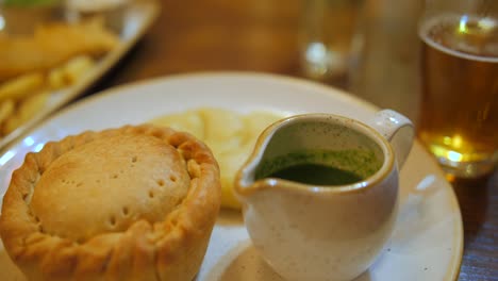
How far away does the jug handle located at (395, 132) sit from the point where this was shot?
About 35.7 centimetres
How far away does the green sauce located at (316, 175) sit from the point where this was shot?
About 36.4 centimetres
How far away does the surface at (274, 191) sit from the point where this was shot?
About 31.6 centimetres
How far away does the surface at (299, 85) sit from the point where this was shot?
About 49.7 centimetres
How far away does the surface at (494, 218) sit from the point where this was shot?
About 41.3 centimetres
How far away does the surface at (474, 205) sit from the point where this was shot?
About 42.1 centimetres
